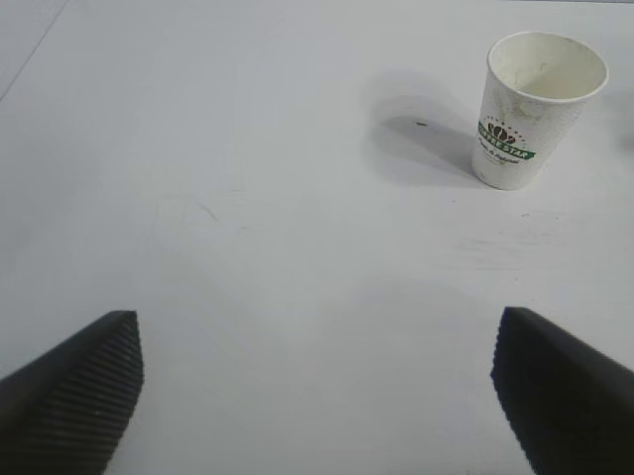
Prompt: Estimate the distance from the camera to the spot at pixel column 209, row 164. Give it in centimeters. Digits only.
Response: 48.6

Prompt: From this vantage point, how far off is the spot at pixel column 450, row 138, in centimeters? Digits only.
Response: 50.5

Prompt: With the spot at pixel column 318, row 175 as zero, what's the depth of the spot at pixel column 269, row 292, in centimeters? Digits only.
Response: -7.0

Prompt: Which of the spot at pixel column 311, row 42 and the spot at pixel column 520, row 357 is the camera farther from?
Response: spot at pixel column 311, row 42

